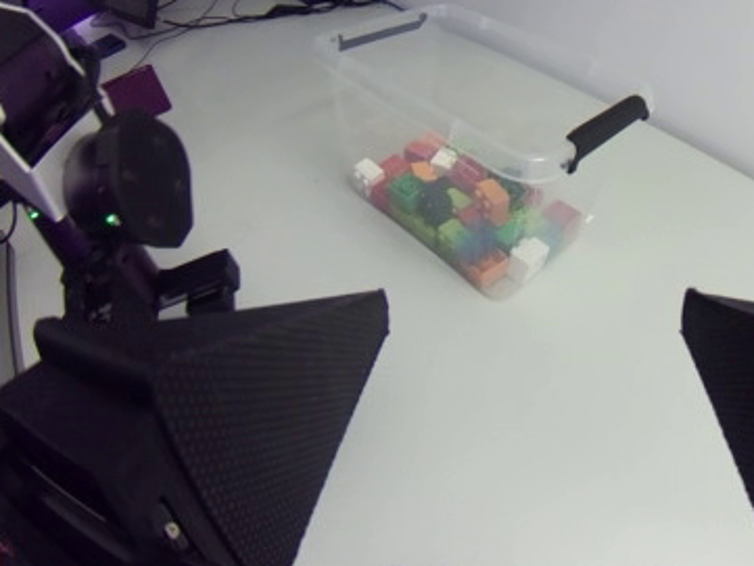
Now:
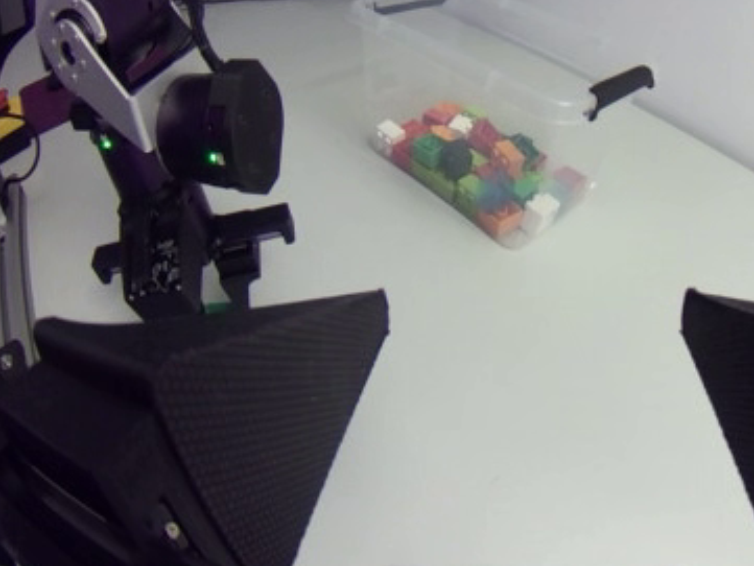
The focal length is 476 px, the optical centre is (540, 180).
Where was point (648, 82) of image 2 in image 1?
[642, 113]
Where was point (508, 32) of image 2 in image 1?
[490, 55]
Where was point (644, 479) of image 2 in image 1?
[634, 551]
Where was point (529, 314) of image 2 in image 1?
[515, 373]
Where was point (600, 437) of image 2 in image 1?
[589, 508]
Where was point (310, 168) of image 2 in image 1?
[284, 211]
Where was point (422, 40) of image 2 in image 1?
[384, 82]
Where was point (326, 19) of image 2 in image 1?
[313, 40]
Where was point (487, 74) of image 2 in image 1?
[451, 122]
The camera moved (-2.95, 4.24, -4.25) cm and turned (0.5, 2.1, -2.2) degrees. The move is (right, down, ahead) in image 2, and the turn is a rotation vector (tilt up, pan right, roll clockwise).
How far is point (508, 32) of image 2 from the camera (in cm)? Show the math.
In image 1: (490, 55)
Lens distortion: small
With the camera's turn undone = (490, 55) rotated by (-0.5, -2.1, 2.2) degrees = (477, 57)
Disparity in x = 477 - 508 = -31 px
Pixels from centre = 477 - 540 = -63 px
Depth = (focal length × move right - pixels from centre × move ahead) / disparity = (476 × (-2.95) - (-63) × (-4.25)) / (-31) = (-1404.2 - 267.75) / (-31) = -1671.95 / (-31) = 53.9 cm
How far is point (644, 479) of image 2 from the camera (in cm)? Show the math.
In image 1: (634, 551)
Lens distortion: too large to triangulate
Estimated depth ≈ 29.4 cm
